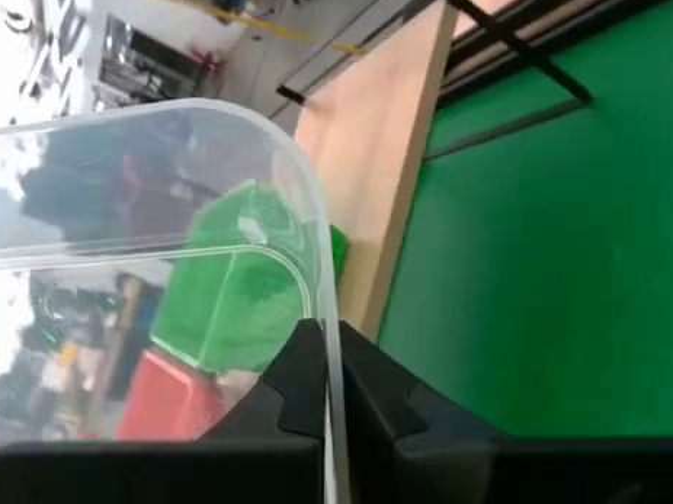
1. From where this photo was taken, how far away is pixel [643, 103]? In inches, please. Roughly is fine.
Close to 13 inches.
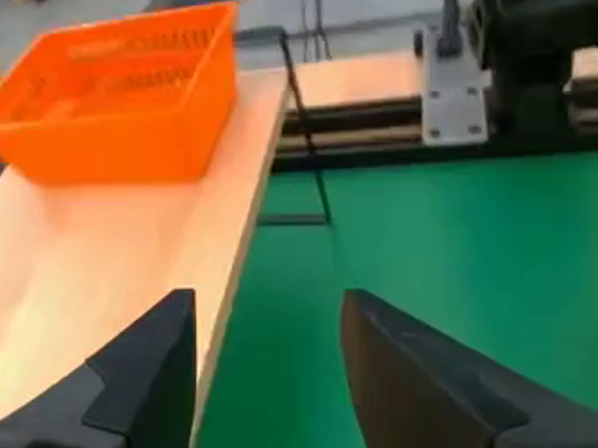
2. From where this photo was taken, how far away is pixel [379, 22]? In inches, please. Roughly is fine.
Close to 92 inches.
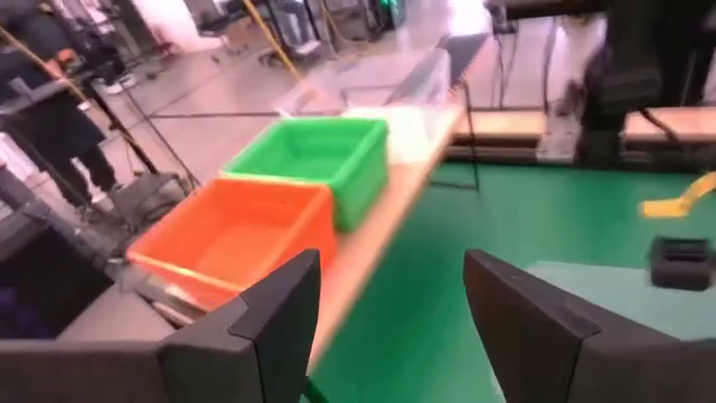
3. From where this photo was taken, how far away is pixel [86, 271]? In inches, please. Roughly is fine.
Close to 77 inches.
